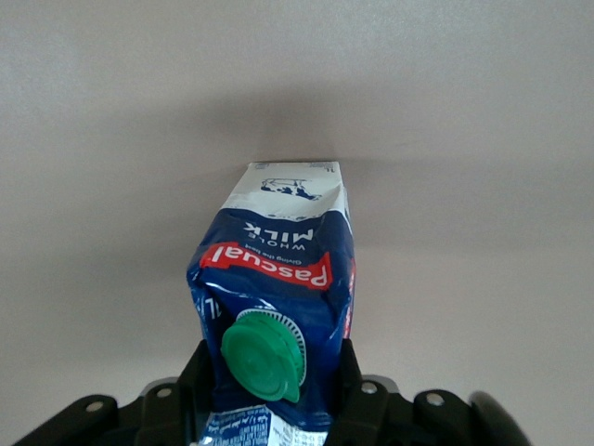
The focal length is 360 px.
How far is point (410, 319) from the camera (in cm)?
35.1
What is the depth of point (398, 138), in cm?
28.0
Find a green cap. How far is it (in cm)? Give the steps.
Location: (261, 352)
Opposite edges: (238, 320), (296, 401)
Size in the image = sqrt((296 - 238)^2 + (401 - 320)^2) = 100 px
Real size: about 3.8 cm
Depth = focal length * real size / size in the image = 360 * 3.8 / 100 = 13.7 cm
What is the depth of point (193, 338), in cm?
38.4
